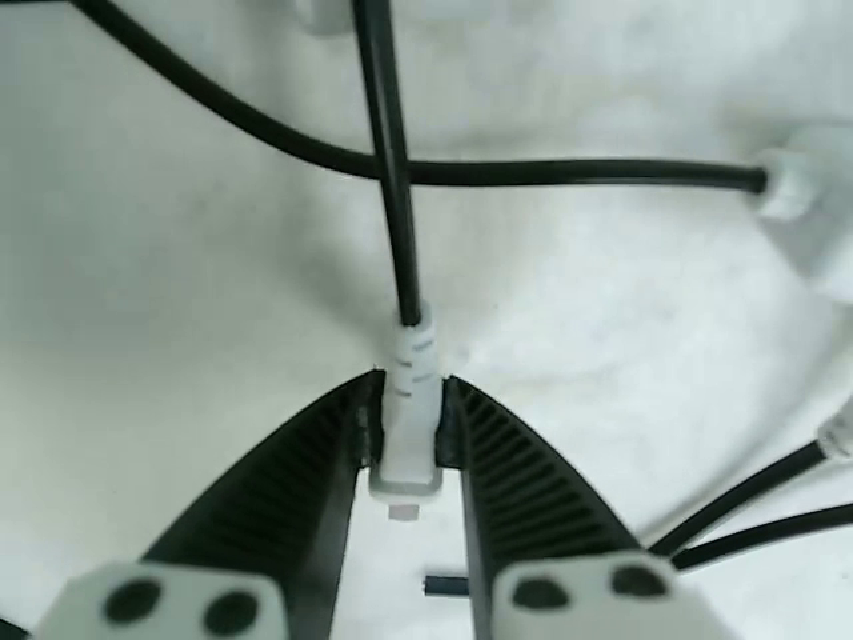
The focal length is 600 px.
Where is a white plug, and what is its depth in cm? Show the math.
Position in the image: (407, 476)
Endpoints: (381, 411), (440, 411)
Apparent span = 440 - 381 = 59 px
Actual span ~ 1.1 cm
Distance = focal length * actual span / apparent span = 600 * 1.1 / 59 = 11.2 cm
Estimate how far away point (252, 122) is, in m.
0.105
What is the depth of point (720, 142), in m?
0.106
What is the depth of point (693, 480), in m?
0.147
